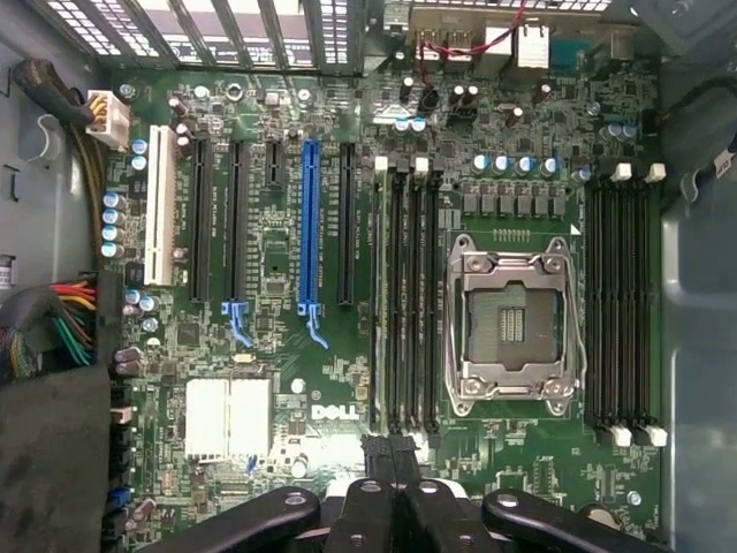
how far is the motherboard located at (x=288, y=266) from the empty socket located at (x=509, y=327) in real life
13 cm
What distance separates the motherboard located at (x=288, y=266) from the camera?
26 cm
Work out how far the empty socket located at (x=509, y=327) is from the camera's viewpoint.
26 cm
what is distance of pixel (x=233, y=134) to the camera
26 cm
Can you tell how far pixel (x=309, y=63) is from the camera?
25 cm
What's the distance between pixel (x=233, y=134) and pixel (x=309, y=63)?
6 cm
